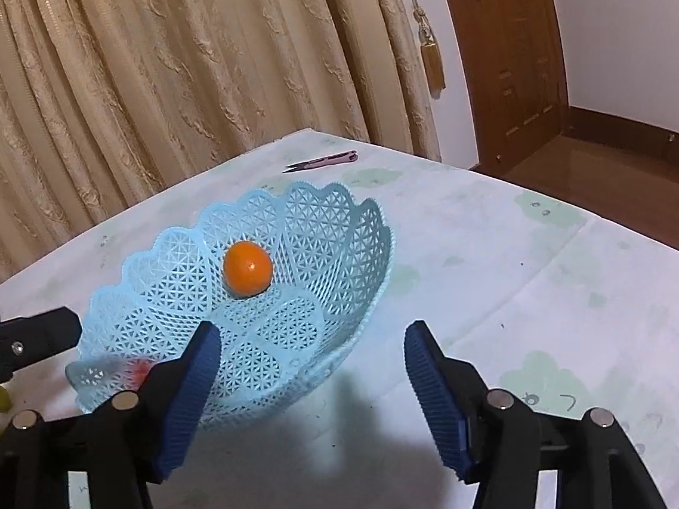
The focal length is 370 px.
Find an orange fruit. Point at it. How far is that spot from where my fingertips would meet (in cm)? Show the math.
Where the fingertips would meet: at (312, 336), depth ≈ 12.9 cm
Orange fruit: at (248, 268), depth ≈ 25.4 cm
Forward = object depth - fingertip depth = 25.4 - 12.9 = 12.5 cm
Right of the fingertips ≈ -4.3 cm
Down from the fingertips ≈ -1.3 cm
Straight-line distance = √(forward² + right² + down²) = √(12.5² + (-4.3)² + (-1.3)²) = 13.3 cm
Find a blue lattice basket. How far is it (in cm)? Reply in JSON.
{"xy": [284, 339], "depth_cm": 21.7}
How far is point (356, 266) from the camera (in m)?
0.22
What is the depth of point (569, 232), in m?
0.21
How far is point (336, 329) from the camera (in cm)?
20.5
